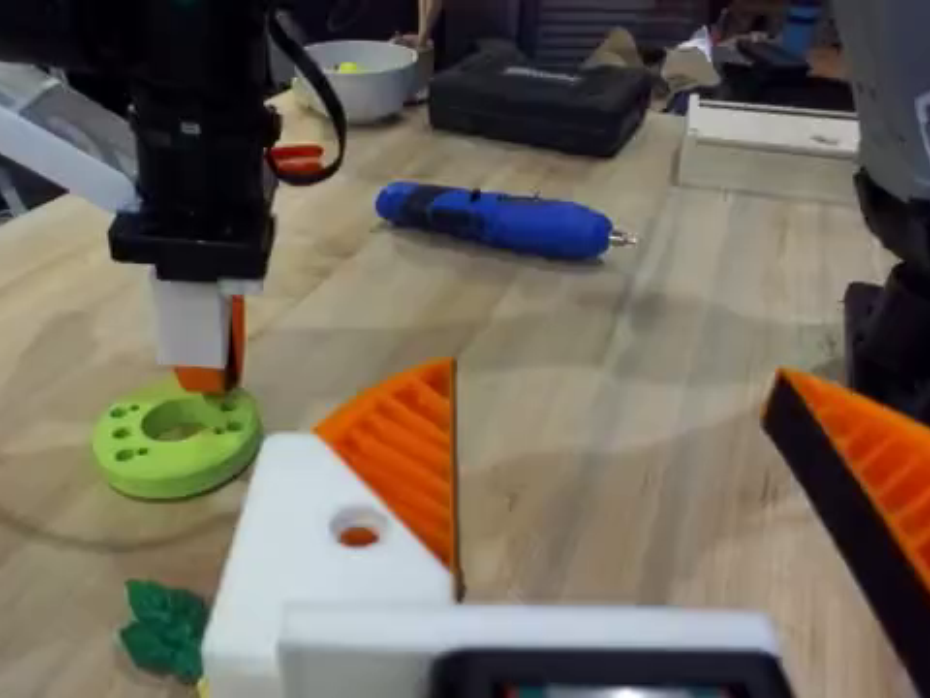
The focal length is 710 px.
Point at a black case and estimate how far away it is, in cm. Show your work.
Pixel: (572, 113)
Edge pixels: (431, 91), (642, 115)
Size in pixels = √((642 - 431)² + (115 - 91)²) = 212 px
Actual size ≈ 24.6 cm
Depth = focal length · actual size / size in pixels = 710 · 24.6 / 212 = 82.4 cm
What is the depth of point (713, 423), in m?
0.43
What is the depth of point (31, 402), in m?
0.44
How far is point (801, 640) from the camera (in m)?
0.32
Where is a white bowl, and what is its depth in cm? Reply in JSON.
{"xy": [374, 90], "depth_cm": 81.4}
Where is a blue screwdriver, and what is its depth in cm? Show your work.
Pixel: (537, 225)
Edge pixels: (376, 202), (637, 241)
Size in pixels = √((637 - 376)² + (241 - 202)²) = 264 px
Actual size ≈ 22.9 cm
Depth = focal length · actual size / size in pixels = 710 · 22.9 / 264 = 61.6 cm
